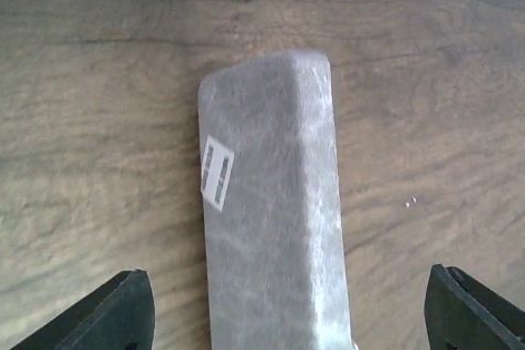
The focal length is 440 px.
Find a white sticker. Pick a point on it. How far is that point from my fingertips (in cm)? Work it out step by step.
Where the fingertips would meet: at (290, 294), depth: about 9.5 cm
White sticker: at (217, 165), depth: about 18.2 cm
Forward = object depth - fingertip depth = 18.2 - 9.5 = 8.7 cm
Right of the fingertips: about -3.0 cm
Down from the fingertips: about -2.2 cm
Straight-line distance = sqrt(forward^2 + right^2 + down^2) = sqrt(8.7^2 + (-3.0)^2 + (-2.2)^2) = 9.5 cm
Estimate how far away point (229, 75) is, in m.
0.176
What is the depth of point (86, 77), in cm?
18.6
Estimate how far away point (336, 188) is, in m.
0.155
